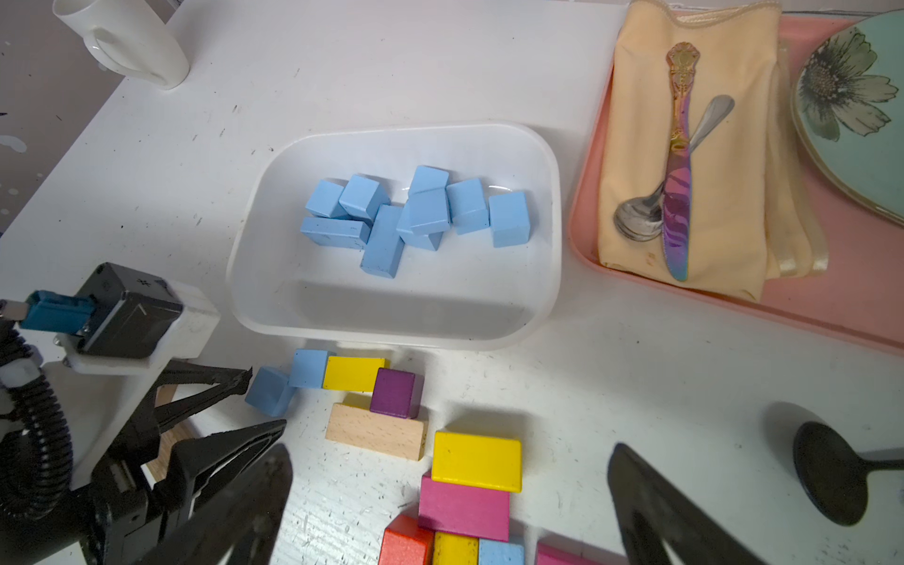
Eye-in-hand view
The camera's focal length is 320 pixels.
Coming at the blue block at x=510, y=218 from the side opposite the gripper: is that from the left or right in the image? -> right
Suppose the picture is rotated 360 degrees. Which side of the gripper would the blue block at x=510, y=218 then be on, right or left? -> right
